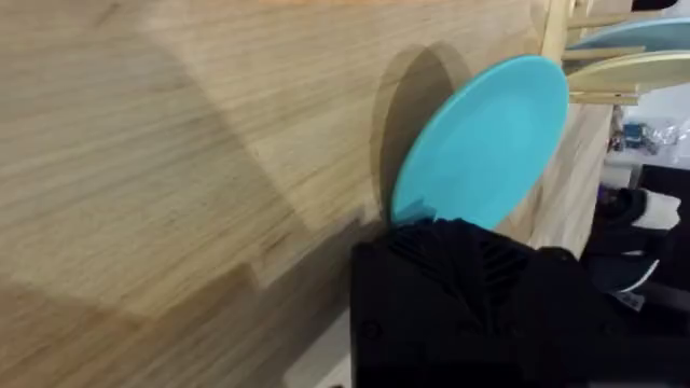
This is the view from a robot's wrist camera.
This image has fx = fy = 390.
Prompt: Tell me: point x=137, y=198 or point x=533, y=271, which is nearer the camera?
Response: point x=137, y=198

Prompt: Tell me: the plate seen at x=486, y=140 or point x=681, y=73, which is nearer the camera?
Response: the plate seen at x=486, y=140

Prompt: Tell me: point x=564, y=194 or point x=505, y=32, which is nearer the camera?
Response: point x=505, y=32

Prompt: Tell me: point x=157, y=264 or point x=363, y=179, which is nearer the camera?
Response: point x=157, y=264

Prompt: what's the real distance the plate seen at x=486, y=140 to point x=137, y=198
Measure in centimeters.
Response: 15.6 centimeters

